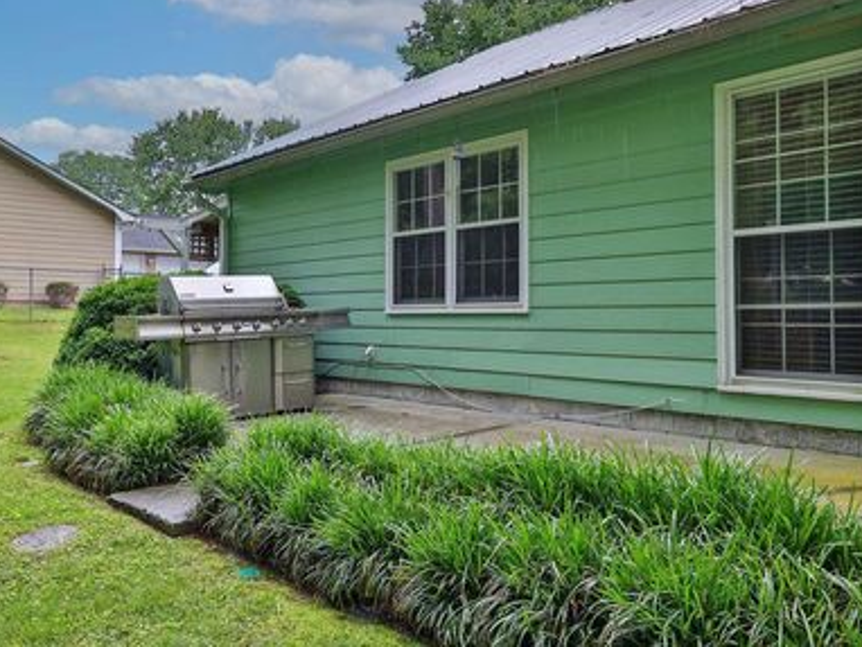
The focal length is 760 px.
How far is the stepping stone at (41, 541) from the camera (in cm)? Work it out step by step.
Endpoints: (14, 549), (78, 529)
Physical span ~ 31.6 cm
Apparent span = sqrt((78 - 14)**2 + (549 - 529)**2) = 67 px
Depth = focal length * physical span / apparent span = 760 * 31.6 / 67 = 358.4 cm
